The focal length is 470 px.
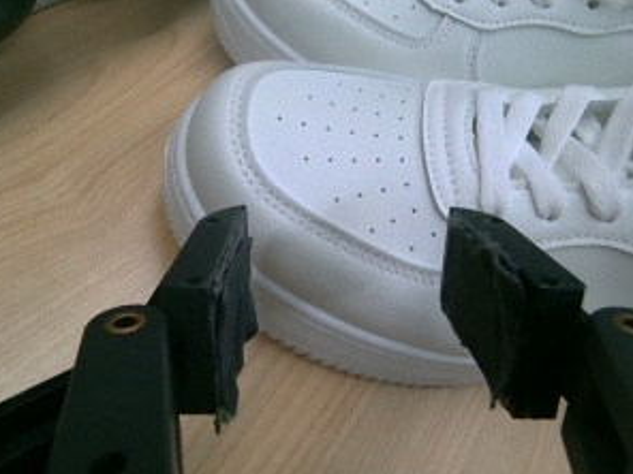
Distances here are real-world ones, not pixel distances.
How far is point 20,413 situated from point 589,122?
161mm

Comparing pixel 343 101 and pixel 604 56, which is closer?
pixel 343 101

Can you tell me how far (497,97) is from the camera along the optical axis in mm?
147

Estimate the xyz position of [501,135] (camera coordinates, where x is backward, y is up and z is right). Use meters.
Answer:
(-0.140, 0.030, 0.055)

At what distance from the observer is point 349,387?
16.7 centimetres

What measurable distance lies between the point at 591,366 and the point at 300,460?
10.9 cm

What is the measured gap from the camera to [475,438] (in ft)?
0.573

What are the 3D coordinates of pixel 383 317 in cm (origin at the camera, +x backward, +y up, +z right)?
(-13.8, -2.4, 2.0)

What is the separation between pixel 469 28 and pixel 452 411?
14.8cm

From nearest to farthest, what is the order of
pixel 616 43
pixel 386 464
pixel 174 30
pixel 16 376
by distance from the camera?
pixel 16 376
pixel 386 464
pixel 616 43
pixel 174 30

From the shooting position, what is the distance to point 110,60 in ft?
0.641

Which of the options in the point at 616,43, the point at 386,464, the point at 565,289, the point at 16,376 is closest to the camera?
the point at 565,289

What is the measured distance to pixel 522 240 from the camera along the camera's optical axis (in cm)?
8.6

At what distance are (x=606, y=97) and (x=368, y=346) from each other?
0.352ft

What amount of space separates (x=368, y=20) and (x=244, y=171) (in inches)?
3.64

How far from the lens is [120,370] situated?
5.9cm

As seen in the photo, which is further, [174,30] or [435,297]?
[174,30]

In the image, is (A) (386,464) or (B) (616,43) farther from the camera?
(B) (616,43)

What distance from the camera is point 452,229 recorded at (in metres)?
0.098

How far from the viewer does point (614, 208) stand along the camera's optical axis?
0.133 meters

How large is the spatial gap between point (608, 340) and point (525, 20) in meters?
0.159

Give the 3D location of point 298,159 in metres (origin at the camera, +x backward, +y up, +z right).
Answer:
(-0.133, 0.022, -0.005)

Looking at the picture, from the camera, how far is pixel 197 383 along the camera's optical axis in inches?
2.89
